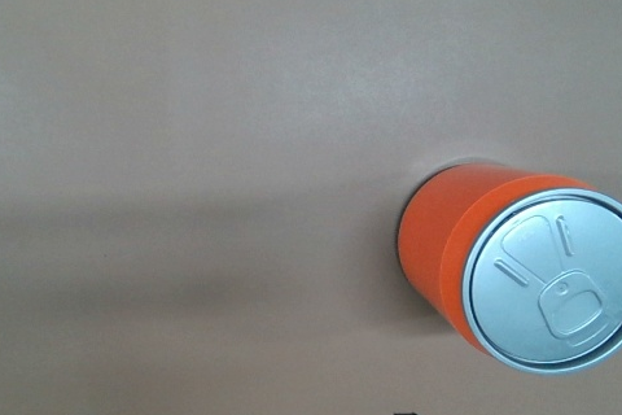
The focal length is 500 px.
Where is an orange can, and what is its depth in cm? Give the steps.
Location: (537, 263)
Endpoints: (479, 349), (570, 178)
Span in the image = sqrt((570 - 479)**2 + (349 - 178)**2) = 194 px
Real span ~ 16.4 cm
Distance from the camera = focal length * real span / span in the image = 500 * 16.4 / 194 = 42.3 cm
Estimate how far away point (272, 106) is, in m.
0.580
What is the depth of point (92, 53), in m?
0.566
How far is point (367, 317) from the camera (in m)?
0.637
